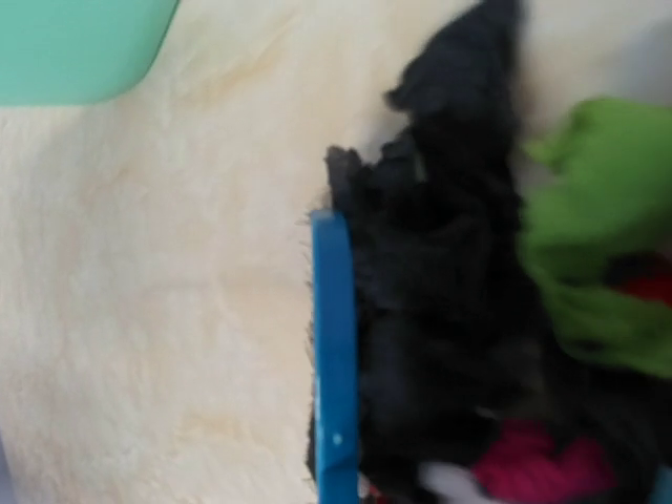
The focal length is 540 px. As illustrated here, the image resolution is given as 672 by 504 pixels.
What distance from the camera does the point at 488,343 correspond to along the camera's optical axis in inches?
4.60

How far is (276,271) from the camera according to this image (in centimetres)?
19.2

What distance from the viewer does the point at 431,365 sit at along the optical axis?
0.109 metres

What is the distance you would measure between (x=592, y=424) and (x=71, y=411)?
0.354 meters

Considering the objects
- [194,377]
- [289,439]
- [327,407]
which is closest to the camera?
[327,407]

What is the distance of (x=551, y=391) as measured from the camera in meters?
0.113

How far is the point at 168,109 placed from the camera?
0.228m

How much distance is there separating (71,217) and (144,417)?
0.431 ft

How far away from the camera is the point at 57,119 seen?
0.318 meters

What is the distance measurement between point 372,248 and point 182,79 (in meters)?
0.146

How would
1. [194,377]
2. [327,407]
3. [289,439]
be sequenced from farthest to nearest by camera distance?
[194,377]
[289,439]
[327,407]

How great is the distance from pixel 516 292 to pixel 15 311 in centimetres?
44.3

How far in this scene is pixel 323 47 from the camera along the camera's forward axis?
166mm

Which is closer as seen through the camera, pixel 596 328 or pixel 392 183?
pixel 596 328

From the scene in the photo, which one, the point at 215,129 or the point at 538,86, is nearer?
the point at 538,86

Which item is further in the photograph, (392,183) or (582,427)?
(392,183)

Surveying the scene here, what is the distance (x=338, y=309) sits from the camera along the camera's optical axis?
10.5 centimetres

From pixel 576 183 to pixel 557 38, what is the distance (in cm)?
4.3

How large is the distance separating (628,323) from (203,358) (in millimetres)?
177

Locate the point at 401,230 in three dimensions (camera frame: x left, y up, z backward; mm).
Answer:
(-16, 5, -118)

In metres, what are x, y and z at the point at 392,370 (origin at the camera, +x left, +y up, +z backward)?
(-0.012, -0.024, -0.105)

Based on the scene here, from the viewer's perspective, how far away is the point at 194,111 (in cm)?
21.5

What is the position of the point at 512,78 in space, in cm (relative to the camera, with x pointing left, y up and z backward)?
(-4.5, 4.3, -12.6)
